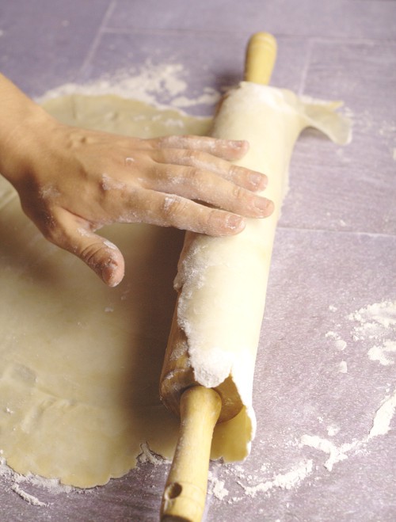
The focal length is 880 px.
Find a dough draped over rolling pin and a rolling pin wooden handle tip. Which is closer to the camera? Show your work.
Dough draped over rolling pin: at (237, 262), depth ≈ 58.4 cm
Rolling pin wooden handle tip: at (260, 58), depth ≈ 76.0 cm
Depths: 58.4 < 76.0
Closer: dough draped over rolling pin
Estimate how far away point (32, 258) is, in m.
0.676
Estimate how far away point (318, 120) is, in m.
0.770
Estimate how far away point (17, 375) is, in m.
0.610
